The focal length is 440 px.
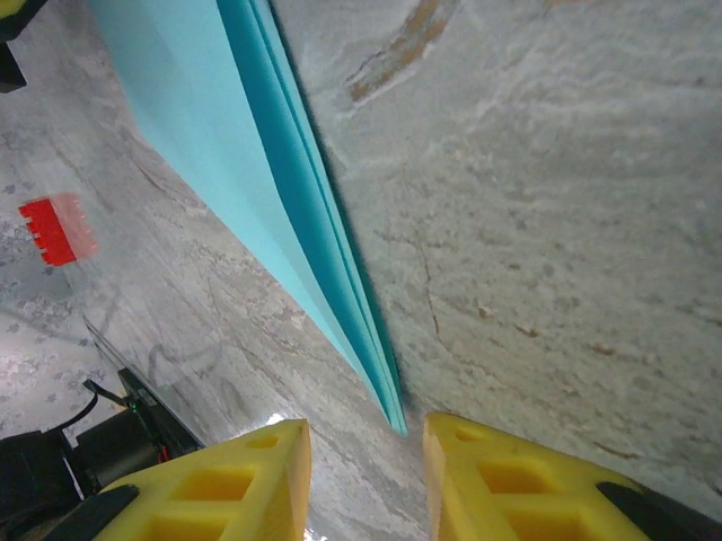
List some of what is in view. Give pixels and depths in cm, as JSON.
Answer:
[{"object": "red brick", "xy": [56, 229], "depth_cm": 41.9}]

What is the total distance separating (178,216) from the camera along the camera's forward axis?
0.537 ft

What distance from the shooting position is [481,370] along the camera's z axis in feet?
0.255

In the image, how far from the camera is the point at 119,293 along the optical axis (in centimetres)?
32.8

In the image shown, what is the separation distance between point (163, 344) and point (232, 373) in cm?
11.4

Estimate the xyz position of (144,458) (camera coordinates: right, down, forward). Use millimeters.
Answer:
(-195, 168, 391)

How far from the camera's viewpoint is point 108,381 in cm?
66.3

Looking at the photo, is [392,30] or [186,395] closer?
[392,30]

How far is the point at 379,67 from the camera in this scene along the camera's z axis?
0.223ft

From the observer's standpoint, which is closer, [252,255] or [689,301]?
[689,301]

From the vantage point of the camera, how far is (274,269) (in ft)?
0.391

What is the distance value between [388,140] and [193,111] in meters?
0.071

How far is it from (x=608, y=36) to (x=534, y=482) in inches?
2.52

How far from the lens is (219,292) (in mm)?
162

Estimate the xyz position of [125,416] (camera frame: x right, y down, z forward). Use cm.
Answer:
(-21.8, 13.4, 40.2)

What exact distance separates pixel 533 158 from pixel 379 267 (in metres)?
0.039

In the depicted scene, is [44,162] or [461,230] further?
[44,162]

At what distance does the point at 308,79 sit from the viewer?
0.081 m
